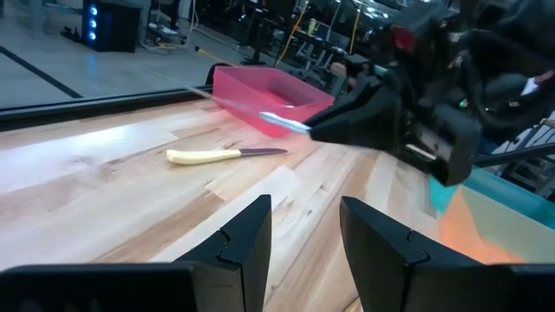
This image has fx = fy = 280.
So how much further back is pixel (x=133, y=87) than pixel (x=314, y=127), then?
~2098 mm.
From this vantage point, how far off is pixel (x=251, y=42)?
~4425 mm.
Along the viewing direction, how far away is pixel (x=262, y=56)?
~4321 mm.
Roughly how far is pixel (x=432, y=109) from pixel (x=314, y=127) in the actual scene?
~96 mm.
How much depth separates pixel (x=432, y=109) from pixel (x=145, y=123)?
~190 mm.
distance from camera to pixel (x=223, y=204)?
~324 mm.
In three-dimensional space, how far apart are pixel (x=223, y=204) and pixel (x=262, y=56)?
~4320 mm.
